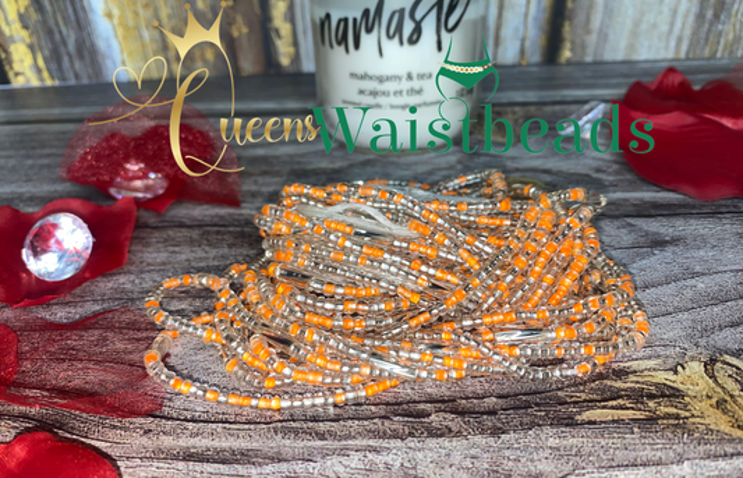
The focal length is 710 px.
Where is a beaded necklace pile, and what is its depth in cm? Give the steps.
Position in the image: (409, 291)
Edges: (158, 321), (622, 271)
Span in pixels = √((622 − 158)² + (321 − 271)²) = 467 px
Real span ≈ 14.4 cm
Depth = focal length × real span ÷ span in pixels = 710 × 14.4 ÷ 467 = 21.9 cm
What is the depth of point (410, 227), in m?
0.233
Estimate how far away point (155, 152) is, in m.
0.282
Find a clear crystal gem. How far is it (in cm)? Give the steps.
Position in the image: (57, 247)
Edges: (28, 269), (87, 225)
Span in pixels = √((87 − 28)² + (269 − 225)²) = 74 px
Real span ≈ 2.4 cm
Depth = focal length × real span ÷ span in pixels = 710 × 2.4 ÷ 74 = 23.0 cm
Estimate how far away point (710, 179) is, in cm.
27.2
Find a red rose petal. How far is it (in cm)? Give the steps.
Position in the image: (154, 153)
Edges: (71, 140), (237, 167)
Span in pixels = √((237 − 71)² + (167 − 140)²) = 168 px
Real span ≈ 6.8 cm
Depth = focal length × real span ÷ span in pixels = 710 × 6.8 ÷ 168 = 28.7 cm
